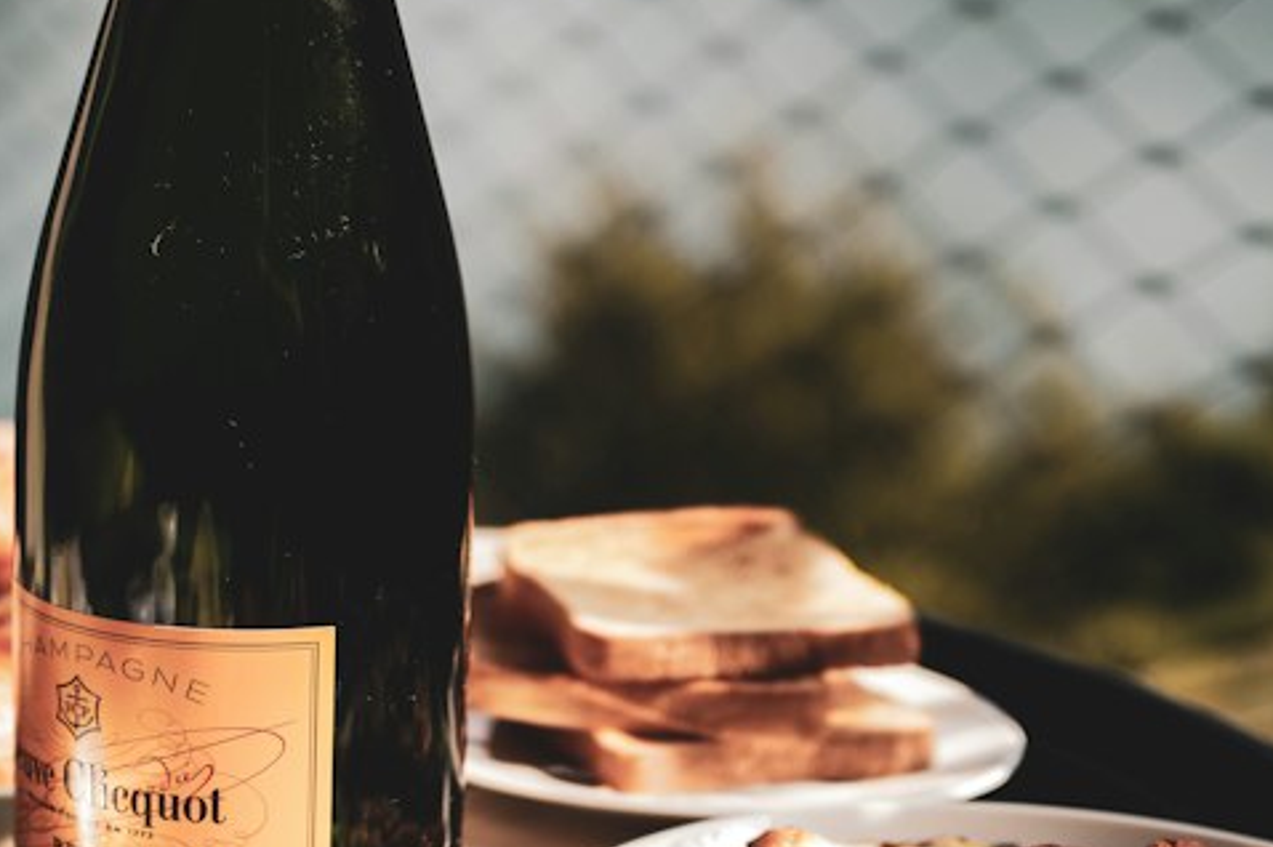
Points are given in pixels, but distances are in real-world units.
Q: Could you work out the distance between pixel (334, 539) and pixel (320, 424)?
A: 24 mm.
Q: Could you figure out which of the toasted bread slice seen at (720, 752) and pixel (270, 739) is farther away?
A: The toasted bread slice seen at (720, 752).
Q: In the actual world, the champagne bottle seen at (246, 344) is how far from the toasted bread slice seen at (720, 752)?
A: 150 mm.
